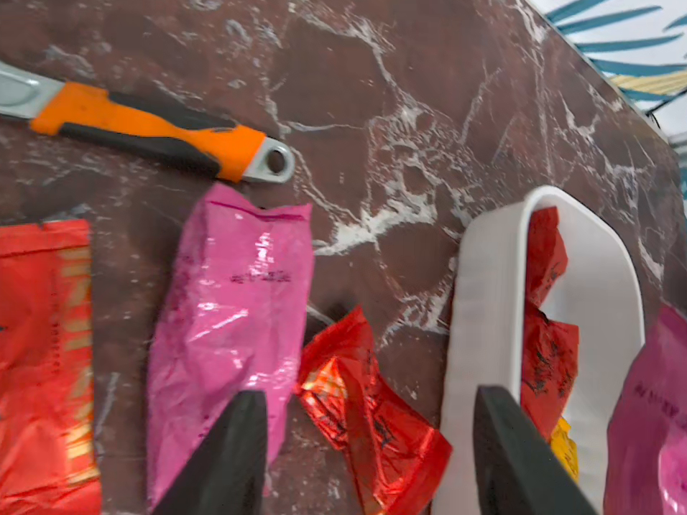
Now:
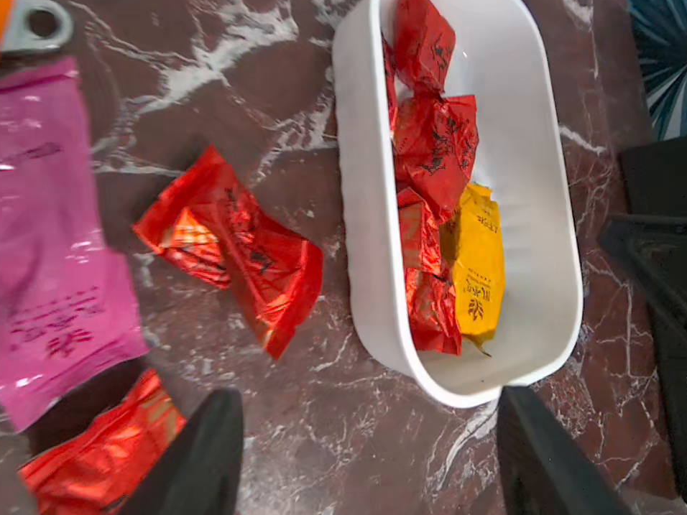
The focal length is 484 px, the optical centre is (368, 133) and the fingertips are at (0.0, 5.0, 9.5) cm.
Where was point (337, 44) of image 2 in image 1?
[467, 240]
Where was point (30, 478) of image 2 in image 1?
out of view
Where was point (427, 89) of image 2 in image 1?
[532, 305]
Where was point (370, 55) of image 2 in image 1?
[514, 268]
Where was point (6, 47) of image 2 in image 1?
[249, 173]
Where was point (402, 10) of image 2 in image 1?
[531, 230]
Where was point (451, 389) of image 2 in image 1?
out of view
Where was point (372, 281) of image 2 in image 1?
[472, 493]
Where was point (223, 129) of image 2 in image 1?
[366, 289]
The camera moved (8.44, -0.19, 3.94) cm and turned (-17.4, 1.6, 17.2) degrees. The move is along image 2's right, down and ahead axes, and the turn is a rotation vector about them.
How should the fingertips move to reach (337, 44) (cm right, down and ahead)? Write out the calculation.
In image 1: (467, 240)
Lens distortion: small
Corrected for the turn = (467, 240) rotated by (17.4, -1.6, -17.2) degrees = (457, 62)
Shift in x = 457 - 337 = 120 px
Pixels from centre = 457 - 368 = 89 px
Depth = (focal length · move right - pixels from centre · move ahead) / shift = (484 · 8.44 - 89 · 3.94) / 120 = (4084.96 - 350.66) / 120 = 3734.3 / 120 = 31.1 cm
Right of the camera ≈ -2.0 cm
Down from the camera ≈ -5.4 cm
From the fingertips = (right, down, depth) - fingertips = (-2.0, -5.4, 31.1) - (0.0, 5.0, 9.5) = (-2.0, -10.4, 21.6) cm
Is that point where the fingertips would close? no
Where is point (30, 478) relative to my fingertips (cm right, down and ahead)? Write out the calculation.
In image 1: out of view, so can't triangulate
Depth ≈ 18.2 cm
Right of the camera ≈ -12.8 cm
Down from the camera ≈ 12.2 cm
From the fingertips = (right, down, depth) - fingertips = (-12.8, 12.2, 18.2) - (0.0, 5.0, 9.5) = (-12.8, 7.2, 8.7) cm
Is that point where the fingertips would close? no
